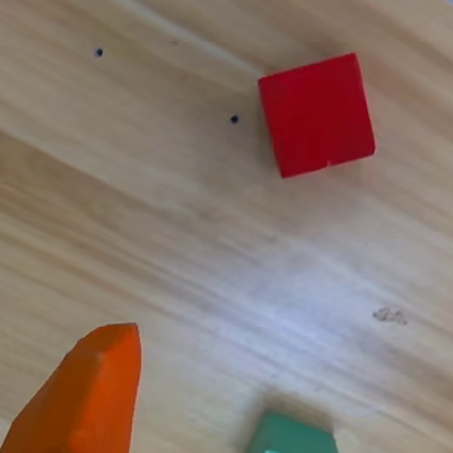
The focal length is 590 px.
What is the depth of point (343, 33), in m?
0.26
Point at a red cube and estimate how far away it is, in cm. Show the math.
Pixel: (314, 103)
Edges: (306, 66), (330, 164)
Apparent span = √((330 − 306)² + (164 − 66)²) = 101 px
Real span ≈ 3.9 cm
Distance from the camera = focal length × real span ÷ apparent span = 590 × 3.9 ÷ 101 = 22.8 cm
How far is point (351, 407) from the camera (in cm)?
31.2
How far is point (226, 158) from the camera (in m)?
0.27
